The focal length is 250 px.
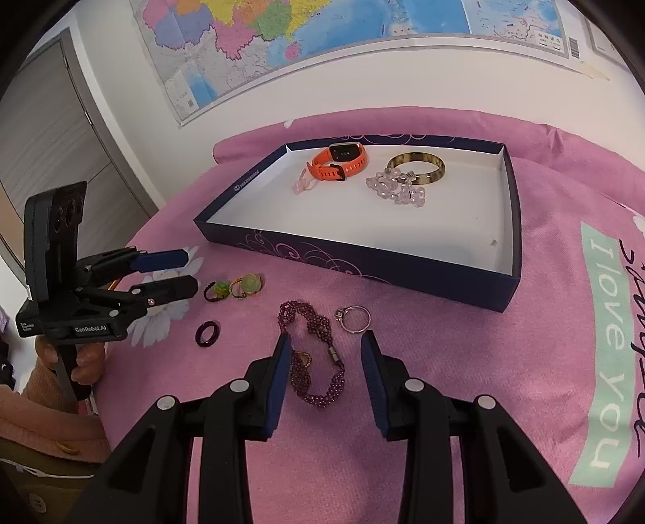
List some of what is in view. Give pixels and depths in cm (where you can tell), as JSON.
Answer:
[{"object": "purple beaded bracelet", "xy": [319, 355]}, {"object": "navy box", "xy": [355, 262], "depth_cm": 15.4}]

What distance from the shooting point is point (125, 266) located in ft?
0.596

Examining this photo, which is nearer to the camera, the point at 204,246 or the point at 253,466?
the point at 253,466

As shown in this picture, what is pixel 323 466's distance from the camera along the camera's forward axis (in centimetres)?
9.5

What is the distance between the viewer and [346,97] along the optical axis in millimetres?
315

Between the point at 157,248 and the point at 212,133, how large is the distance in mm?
423

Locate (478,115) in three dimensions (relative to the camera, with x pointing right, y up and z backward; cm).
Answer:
(19.8, 21.1, -21.8)

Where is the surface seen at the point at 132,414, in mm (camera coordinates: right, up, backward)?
(-165, -117, -139)

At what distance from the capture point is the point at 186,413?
65 mm

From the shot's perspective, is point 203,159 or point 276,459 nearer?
point 276,459

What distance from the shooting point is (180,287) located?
16.2 cm

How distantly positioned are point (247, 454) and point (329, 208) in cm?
20.9

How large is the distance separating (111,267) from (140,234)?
0.297 m

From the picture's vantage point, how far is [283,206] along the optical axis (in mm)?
258

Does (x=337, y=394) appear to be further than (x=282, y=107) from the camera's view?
No

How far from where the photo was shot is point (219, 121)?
1.619 feet

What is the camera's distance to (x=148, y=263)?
0.640ft

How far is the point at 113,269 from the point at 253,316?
0.152 m
